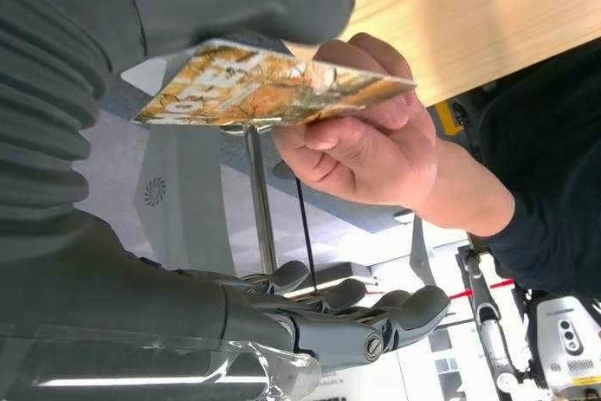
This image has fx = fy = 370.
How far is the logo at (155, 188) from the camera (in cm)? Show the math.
Actual size ≈ 9.4 cm
Opposite edges: (148, 204), (161, 179)
Size in pixels = √((161 − 148)² + (204 − 179)²) = 28 px
Distance from the camera = focal length × actual size / size in pixels = 370 × 9.4 / 28 = 124.2 cm
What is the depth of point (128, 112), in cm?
163.0
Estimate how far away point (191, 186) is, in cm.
120.0
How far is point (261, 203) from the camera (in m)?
1.584
